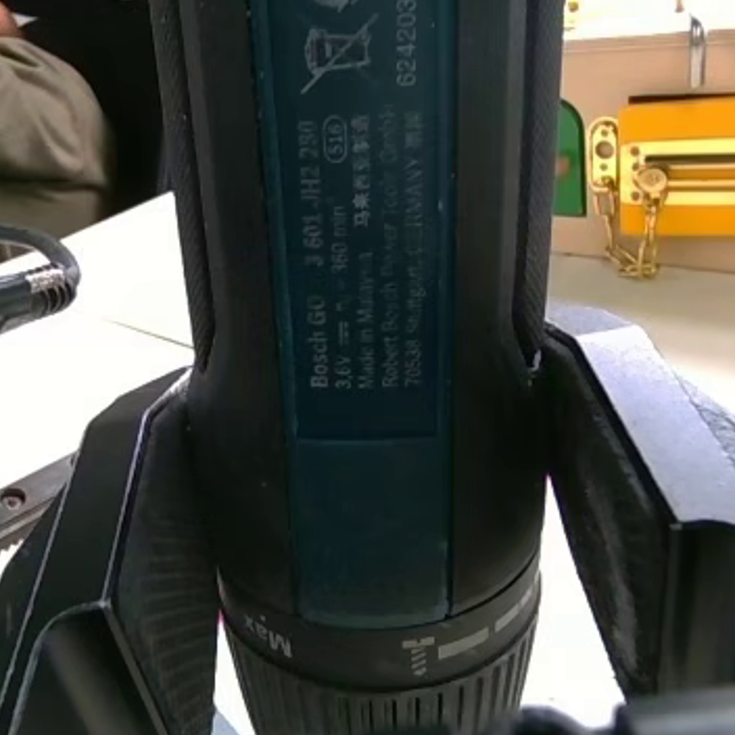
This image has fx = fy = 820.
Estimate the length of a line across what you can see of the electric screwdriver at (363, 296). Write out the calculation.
Actual size ≈ 3.3 cm
Opposite edges: (188, 296), (543, 296)
Size in pixels = 543 - 188 = 355 px
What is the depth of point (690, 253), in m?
0.429
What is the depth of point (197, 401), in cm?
8.1
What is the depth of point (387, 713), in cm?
8.6
